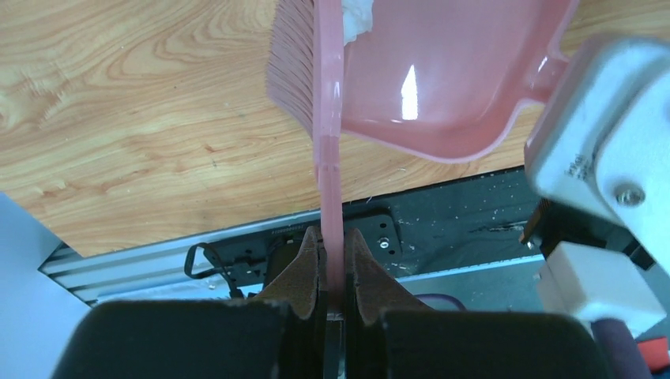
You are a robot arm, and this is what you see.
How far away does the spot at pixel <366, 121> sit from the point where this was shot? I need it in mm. I'd say 246 millimeters.
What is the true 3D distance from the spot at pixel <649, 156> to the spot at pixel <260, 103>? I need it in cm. 22.9 centimeters or so.
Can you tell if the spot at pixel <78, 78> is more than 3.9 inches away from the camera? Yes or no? Yes
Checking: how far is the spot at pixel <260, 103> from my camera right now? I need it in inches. Roughly 10.0 inches from the viewpoint.
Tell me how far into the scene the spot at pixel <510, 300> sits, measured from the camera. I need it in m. Roughly 0.405 meters.
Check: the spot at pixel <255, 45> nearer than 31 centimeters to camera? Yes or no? Yes
